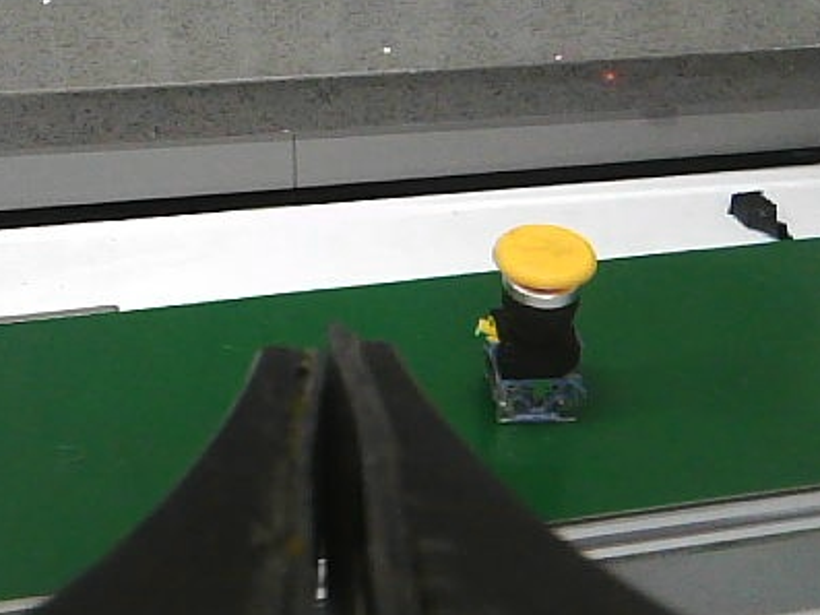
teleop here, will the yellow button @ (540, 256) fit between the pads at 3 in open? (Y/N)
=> Y
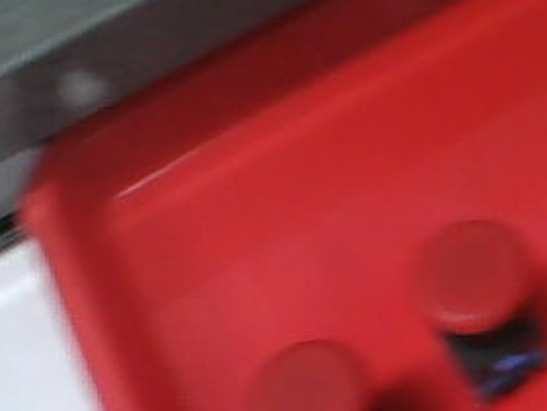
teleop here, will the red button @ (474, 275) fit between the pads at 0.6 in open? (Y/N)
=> N
